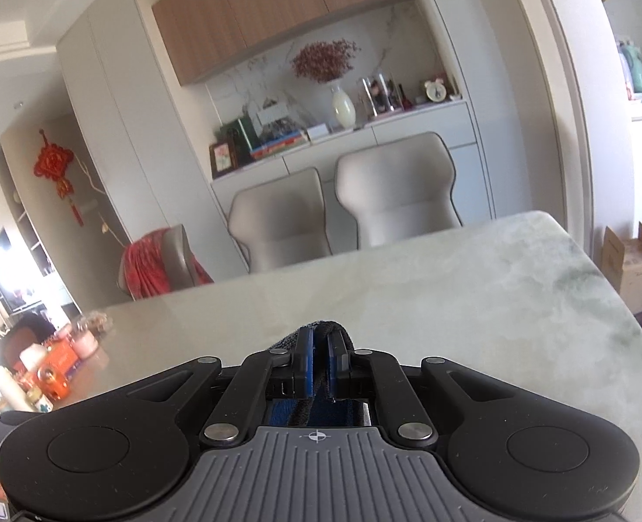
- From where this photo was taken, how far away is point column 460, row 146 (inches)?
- Around 47.9 inches.
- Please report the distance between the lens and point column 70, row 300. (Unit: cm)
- Around 253.7 centimetres.
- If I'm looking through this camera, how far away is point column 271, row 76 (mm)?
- Around 1566 millimetres.
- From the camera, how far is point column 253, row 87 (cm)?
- Around 161.8 centimetres.
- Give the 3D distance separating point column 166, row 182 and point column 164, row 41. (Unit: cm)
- Around 79.9 centimetres.
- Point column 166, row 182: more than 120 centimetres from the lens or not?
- Yes.
